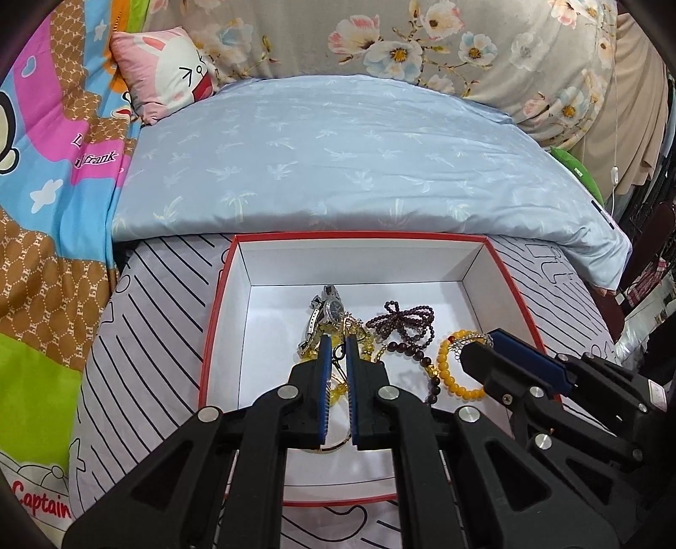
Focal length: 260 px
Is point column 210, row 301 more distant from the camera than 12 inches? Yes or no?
no
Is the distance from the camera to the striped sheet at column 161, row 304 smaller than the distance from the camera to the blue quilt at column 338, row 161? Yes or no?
yes
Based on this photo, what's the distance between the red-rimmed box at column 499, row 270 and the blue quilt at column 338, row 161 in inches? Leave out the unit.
10.0
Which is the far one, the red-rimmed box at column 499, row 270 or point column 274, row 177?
point column 274, row 177
